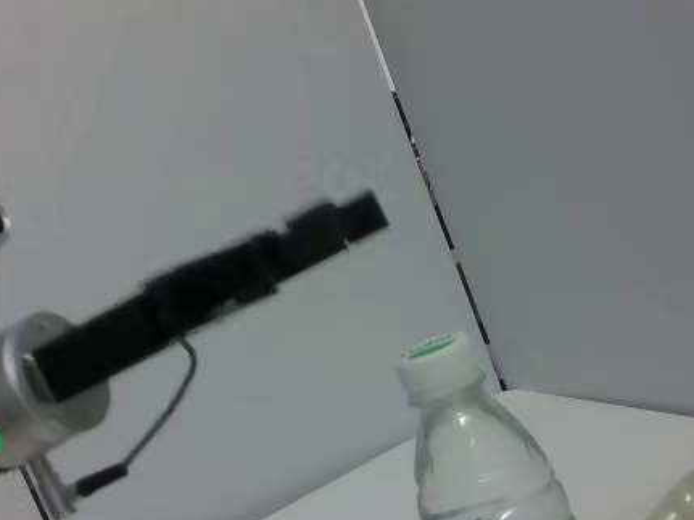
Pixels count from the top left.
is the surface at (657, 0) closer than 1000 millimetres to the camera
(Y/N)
Y
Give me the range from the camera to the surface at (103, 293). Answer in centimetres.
77.5 centimetres
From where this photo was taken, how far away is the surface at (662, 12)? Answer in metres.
0.570 metres
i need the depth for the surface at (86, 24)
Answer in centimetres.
77.0 centimetres
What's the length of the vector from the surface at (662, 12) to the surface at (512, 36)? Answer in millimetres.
141 millimetres
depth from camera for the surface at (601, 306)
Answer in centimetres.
72.9 centimetres
